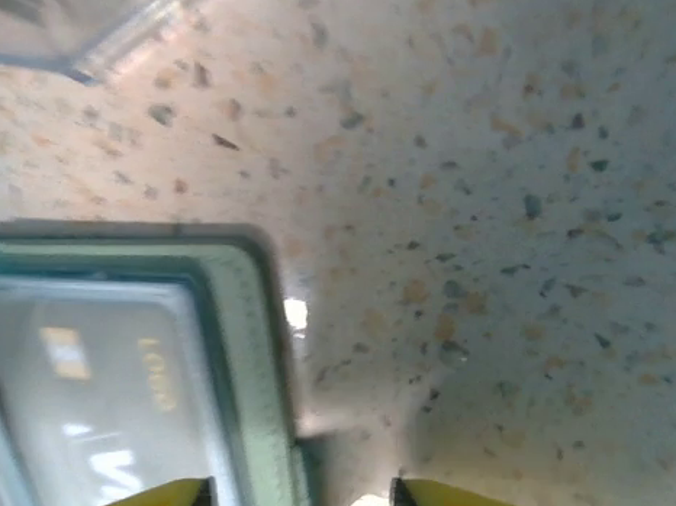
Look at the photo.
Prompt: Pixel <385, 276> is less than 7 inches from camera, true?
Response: Yes.

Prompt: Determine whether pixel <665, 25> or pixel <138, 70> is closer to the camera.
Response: Pixel <665, 25>.

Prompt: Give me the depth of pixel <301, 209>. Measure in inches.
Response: ~3.4 inches.

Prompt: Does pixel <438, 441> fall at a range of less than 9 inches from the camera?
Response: Yes.

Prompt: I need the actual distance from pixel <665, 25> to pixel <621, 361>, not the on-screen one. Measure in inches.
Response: ~1.6 inches.

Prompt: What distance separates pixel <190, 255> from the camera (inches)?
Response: ~3.8 inches.

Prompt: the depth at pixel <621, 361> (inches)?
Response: ~3.1 inches.

